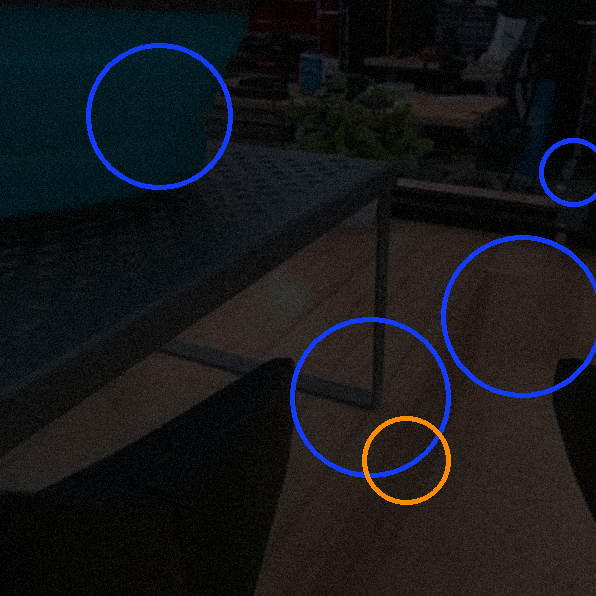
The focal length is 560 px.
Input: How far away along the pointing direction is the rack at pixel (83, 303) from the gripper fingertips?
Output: 3.4 centimeters
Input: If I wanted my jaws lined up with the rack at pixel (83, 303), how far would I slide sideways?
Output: left 8.5 centimeters
